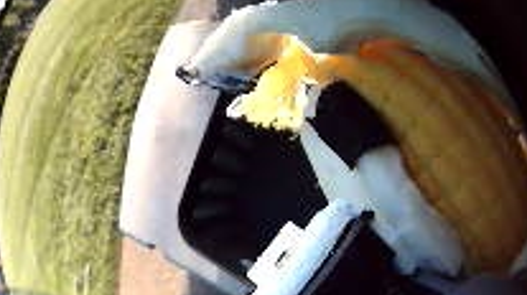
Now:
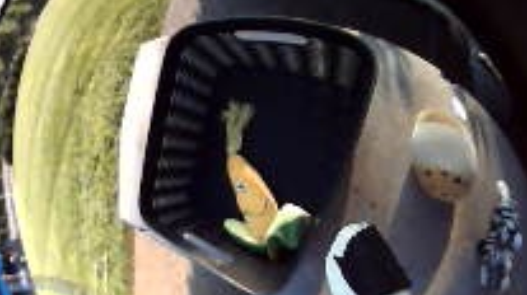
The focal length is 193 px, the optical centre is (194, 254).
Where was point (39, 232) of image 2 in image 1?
[17, 237]
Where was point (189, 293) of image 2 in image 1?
out of view
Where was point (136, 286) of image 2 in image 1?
out of view
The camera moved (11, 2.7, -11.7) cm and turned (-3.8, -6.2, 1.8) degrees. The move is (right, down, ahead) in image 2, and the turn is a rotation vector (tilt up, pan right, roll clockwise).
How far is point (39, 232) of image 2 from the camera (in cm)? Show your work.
Match in image 1: (17, 237)
Lens distortion: too large to triangulate
Depth: about 356.9 cm
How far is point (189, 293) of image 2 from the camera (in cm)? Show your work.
Match in image 1: out of view, so can't triangulate
Depth: about 136.0 cm
